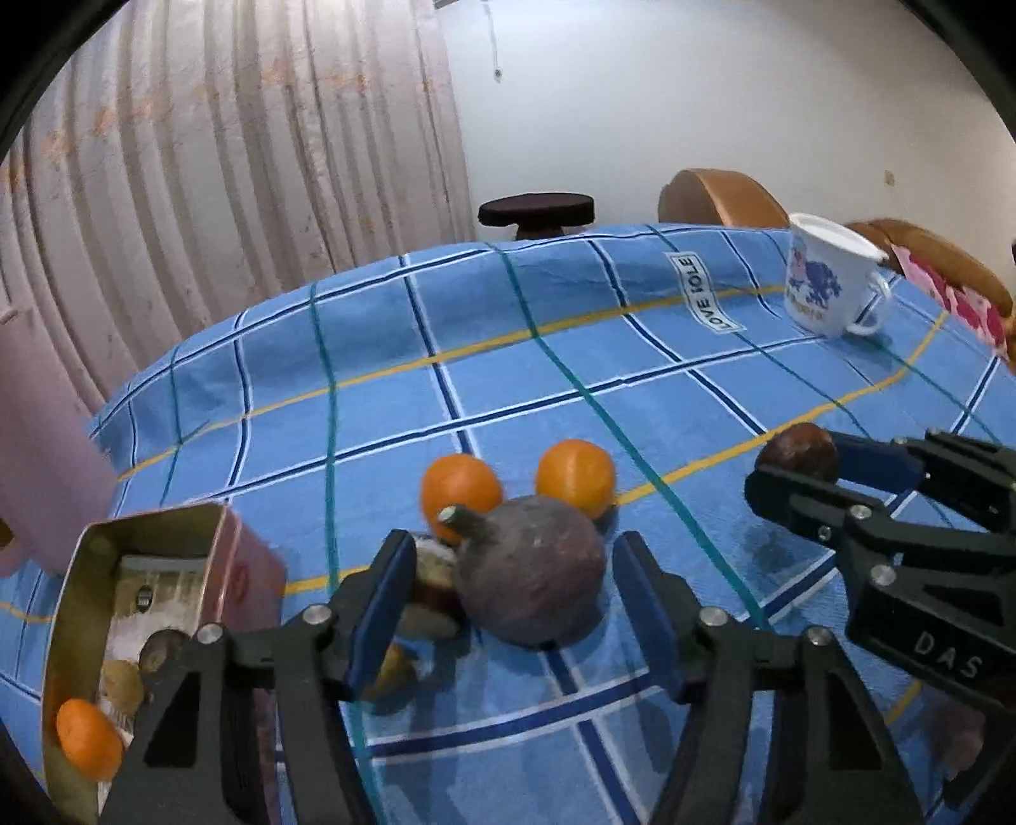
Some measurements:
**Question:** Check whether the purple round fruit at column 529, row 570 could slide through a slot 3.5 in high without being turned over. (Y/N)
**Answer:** Y.

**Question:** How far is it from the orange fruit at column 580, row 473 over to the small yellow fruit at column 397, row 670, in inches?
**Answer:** 4.0 in.

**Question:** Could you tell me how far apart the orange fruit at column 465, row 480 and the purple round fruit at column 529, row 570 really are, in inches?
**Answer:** 2.3 in.

